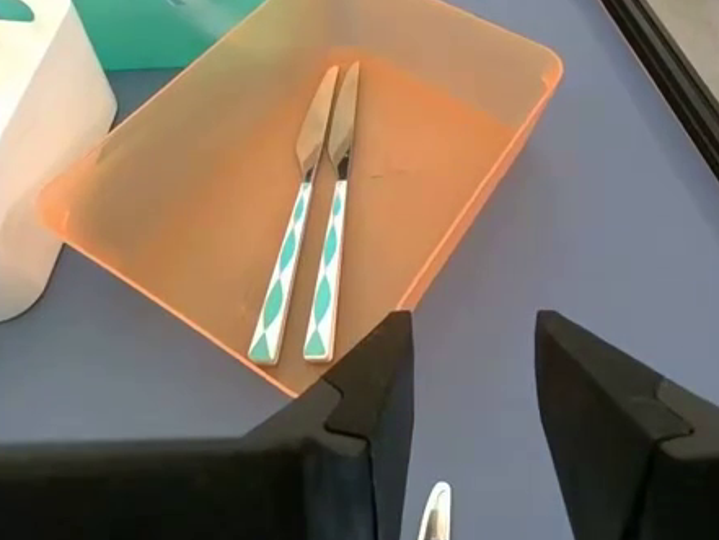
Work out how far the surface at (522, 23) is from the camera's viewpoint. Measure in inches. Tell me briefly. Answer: 16.5 inches or so.
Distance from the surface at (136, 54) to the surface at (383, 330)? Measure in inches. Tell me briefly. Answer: The distance is about 15.1 inches.
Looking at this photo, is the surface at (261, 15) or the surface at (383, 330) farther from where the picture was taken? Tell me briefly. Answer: Probably the surface at (261, 15).
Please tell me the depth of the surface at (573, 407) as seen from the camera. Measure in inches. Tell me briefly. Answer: It's 3.2 inches away.
